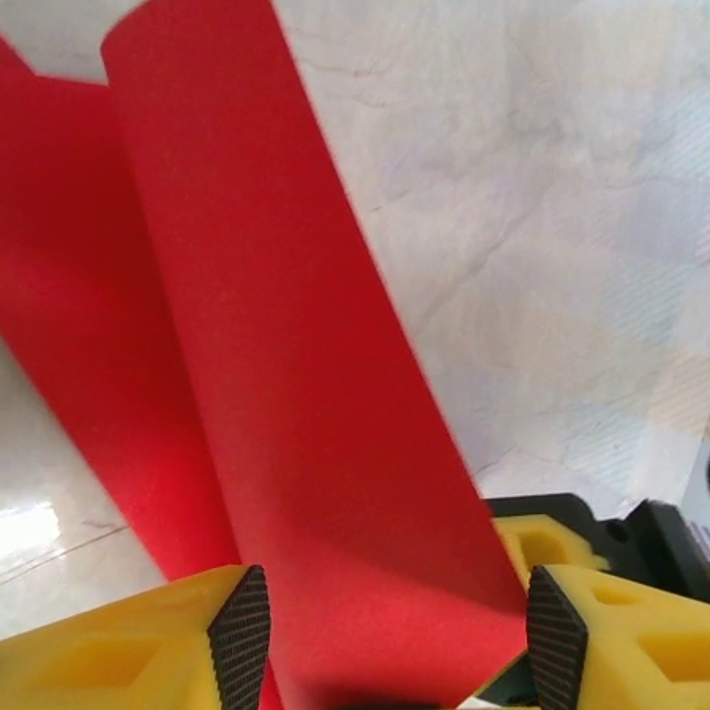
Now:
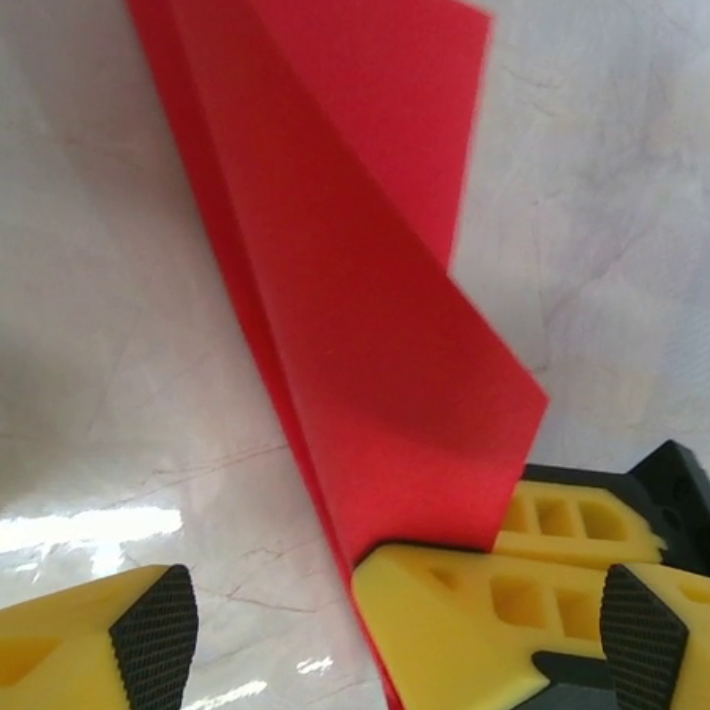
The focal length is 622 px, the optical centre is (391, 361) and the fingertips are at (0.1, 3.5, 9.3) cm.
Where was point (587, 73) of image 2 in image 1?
[423, 51]
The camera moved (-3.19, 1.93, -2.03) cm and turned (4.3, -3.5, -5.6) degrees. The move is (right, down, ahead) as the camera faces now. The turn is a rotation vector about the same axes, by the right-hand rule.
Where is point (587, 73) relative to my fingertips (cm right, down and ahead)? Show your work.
Same point in image 1: (423, 51)
Lens distortion: small
With the camera's turn undone = (423, 51) rotated by (-4.3, 3.5, 5.6) degrees = (487, 112)
Disparity in x = 487 - 587 = -100 px
Pixels from centre = 487 - 391 = 96 px
Depth = (focal length × move right - pixels from centre × move ahead) / disparity = (622 × (-3.19) - 96 × (-2.03)) / (-100) = (-1984.18 - (-194.88)) / (-100) = -1789.3 / (-100) = 17.9 cm
Right of the camera ≈ 5.7 cm
Down from the camera ≈ -8.4 cm
Offset = (right, down, depth) - fingertips = (5.7, -8.4, 17.9) - (0.1, 3.5, 9.3) = (5.6, -11.9, 8.6) cm
Between the fingers? no
